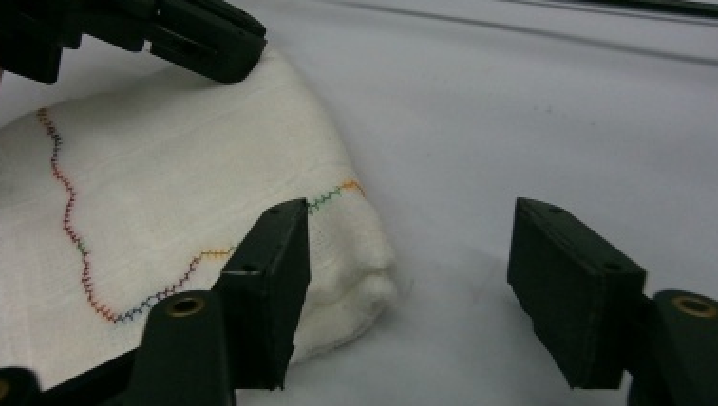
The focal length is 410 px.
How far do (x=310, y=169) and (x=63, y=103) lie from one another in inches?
5.31

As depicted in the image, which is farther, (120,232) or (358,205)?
(120,232)

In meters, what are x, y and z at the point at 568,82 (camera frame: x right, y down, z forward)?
(0.078, -0.045, 0.150)

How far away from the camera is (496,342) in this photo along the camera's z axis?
107mm

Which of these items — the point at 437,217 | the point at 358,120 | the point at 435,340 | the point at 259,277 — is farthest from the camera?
the point at 358,120

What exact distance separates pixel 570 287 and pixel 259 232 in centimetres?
5.8

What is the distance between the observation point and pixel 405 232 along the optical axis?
0.131 meters

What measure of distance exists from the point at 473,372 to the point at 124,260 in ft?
0.368

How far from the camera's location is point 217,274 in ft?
0.339

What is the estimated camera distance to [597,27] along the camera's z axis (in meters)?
0.162

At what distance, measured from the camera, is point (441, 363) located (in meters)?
0.108

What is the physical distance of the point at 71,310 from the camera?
0.131 metres

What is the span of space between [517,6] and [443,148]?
0.283 ft

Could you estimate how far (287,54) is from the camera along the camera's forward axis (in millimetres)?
197

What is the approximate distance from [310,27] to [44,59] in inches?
4.35

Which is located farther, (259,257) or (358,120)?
(358,120)

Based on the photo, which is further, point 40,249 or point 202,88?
point 202,88

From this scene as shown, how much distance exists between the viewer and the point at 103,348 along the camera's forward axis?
0.352ft

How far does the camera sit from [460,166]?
140 mm

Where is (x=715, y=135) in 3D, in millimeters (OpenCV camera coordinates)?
(112, -21, 125)

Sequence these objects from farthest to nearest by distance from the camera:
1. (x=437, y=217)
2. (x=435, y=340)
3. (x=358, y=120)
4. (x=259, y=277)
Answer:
(x=358, y=120) > (x=437, y=217) > (x=435, y=340) > (x=259, y=277)

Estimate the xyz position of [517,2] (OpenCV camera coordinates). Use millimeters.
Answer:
(71, -90, 181)

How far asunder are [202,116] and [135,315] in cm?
8.2
